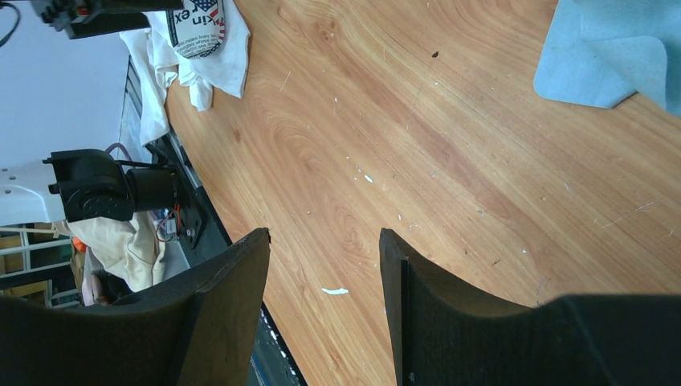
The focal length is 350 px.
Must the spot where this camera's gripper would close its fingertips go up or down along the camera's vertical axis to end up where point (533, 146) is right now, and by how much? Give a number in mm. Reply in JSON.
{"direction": "up", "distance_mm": 43}

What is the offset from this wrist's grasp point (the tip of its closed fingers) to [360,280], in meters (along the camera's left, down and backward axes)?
(-0.025, 0.052, -0.127)

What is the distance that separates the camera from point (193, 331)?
0.071m

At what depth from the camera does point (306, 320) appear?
1.092 ft

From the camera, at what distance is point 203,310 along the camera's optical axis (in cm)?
7.6

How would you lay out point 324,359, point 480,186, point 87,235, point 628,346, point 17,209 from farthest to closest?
point 87,235 → point 17,209 → point 324,359 → point 480,186 → point 628,346

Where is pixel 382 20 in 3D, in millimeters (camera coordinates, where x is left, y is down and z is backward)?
(-32, -118, -238)

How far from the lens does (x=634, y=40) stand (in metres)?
0.137

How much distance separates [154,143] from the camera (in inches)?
22.13

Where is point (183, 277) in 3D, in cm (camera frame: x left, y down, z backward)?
(4.1, 2.3, -9.2)

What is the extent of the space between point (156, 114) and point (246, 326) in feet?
1.729

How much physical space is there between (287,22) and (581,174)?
0.863 ft

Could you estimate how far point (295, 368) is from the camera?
1.172 feet

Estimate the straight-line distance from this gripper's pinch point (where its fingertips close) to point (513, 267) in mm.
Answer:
115

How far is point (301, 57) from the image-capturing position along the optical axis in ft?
0.991

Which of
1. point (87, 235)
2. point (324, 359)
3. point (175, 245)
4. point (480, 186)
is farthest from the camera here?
point (87, 235)

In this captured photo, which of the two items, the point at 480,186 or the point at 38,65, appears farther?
the point at 38,65

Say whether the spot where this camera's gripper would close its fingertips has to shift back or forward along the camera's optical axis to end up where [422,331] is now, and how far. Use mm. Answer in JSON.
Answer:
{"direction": "back", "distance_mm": 74}

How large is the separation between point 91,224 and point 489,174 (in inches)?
30.27

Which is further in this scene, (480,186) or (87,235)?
(87,235)

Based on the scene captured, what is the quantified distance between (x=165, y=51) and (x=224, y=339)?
49.3cm

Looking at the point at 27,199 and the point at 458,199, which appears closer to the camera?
the point at 458,199

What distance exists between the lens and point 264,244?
0.136 metres

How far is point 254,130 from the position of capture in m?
0.367

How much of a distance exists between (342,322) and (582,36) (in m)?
0.255

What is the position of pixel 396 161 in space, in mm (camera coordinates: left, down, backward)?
(-41, -21, -241)

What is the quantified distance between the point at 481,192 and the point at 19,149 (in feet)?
2.762
